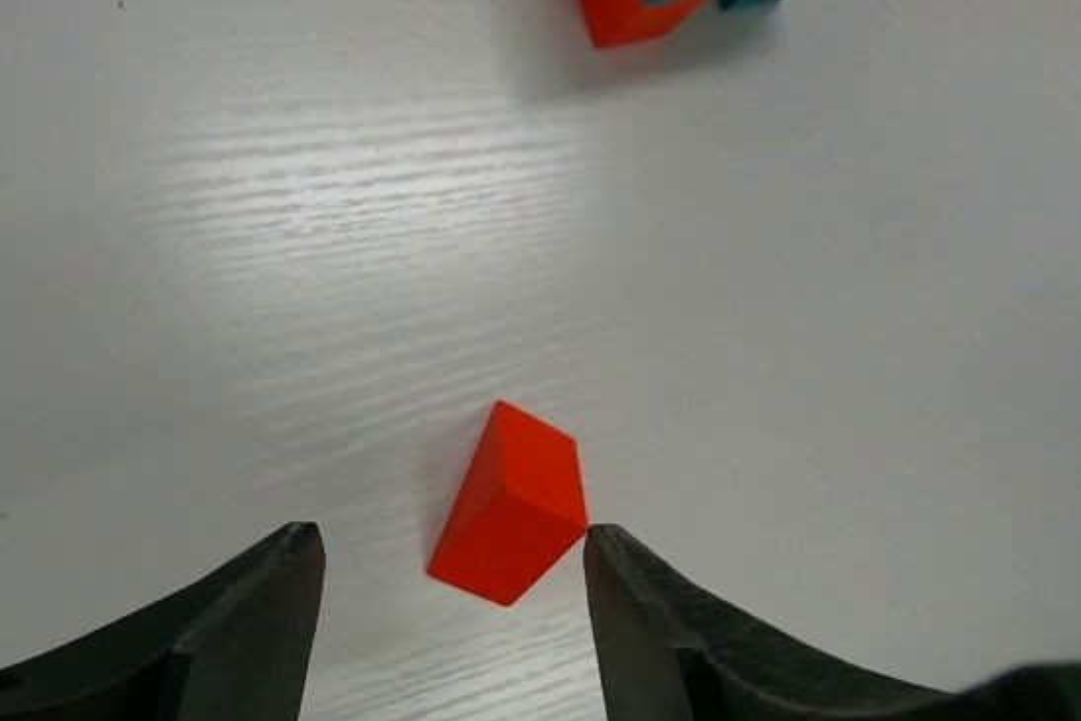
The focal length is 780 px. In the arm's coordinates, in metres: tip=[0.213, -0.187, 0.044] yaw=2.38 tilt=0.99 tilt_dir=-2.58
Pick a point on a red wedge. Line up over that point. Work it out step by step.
Red wedge: pixel (510, 506)
Spot straight below the gripper: (396, 530)
Gap right in the image ≈ 0.021 m
Gap up in the image ≈ 0.005 m
Image right, in the arm's axes = (cos(yaw), sin(yaw)) = (cos(2.38), sin(2.38)) = (-0.724, 0.690)
Image up, in the arm's axes = (-sin(yaw), cos(yaw)) = (-0.690, -0.724)
Move = gap right × image right + gap up × image up = 0.021 × (-0.724, 0.690) + 0.005 × (-0.690, -0.724) = (-0.019, 0.011) m
Target = tip + move = (0.213, -0.187) + (-0.019, 0.011) = (0.194, -0.176) m
Length of the move = √((-0.019)² + 0.011²) = 0.022 m
Lined up already (within 0.02 m)? 0.022 ≥ 0.02, so no
